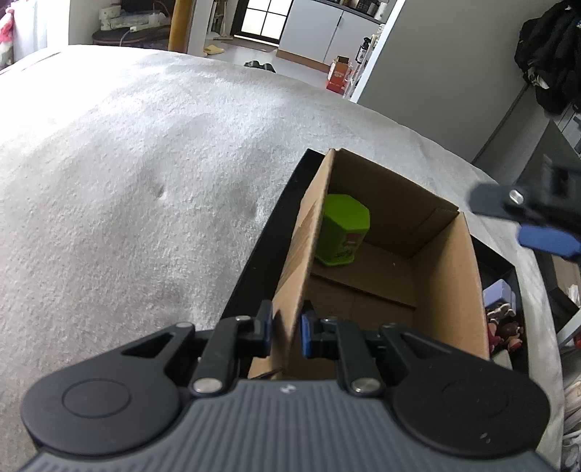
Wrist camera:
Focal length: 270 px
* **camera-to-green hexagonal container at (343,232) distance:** 9.1 in.
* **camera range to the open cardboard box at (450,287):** 8.2 in.
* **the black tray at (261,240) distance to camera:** 9.4 in.
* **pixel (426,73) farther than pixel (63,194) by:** 37.2 in.
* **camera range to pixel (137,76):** 18.1 in.
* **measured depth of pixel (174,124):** 14.2 in.
